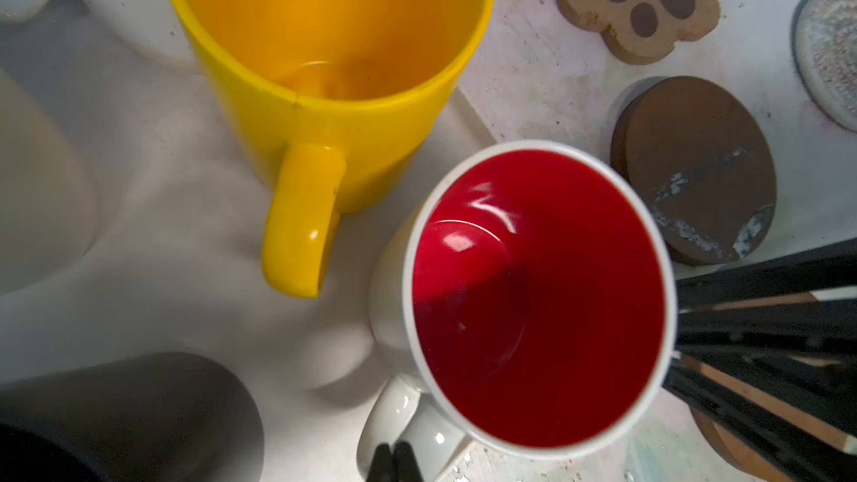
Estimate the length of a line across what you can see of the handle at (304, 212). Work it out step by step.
Real span ≈ 3.8 cm
Opposite edges: (285, 293), (321, 146)
Span in pixels = √((321 - 285)² + (293 - 146)²) = 151 px
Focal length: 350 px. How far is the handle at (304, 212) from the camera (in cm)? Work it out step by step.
Distance = focal length × real span / span in pixels = 350 × 3.8 / 151 = 8.8 cm
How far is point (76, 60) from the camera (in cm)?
16.0
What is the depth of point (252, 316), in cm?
16.2
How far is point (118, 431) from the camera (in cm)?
7.4
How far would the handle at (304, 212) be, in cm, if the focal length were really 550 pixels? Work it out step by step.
Distance = focal length × real span / span in pixels = 550 × 3.8 / 151 = 13.8 cm
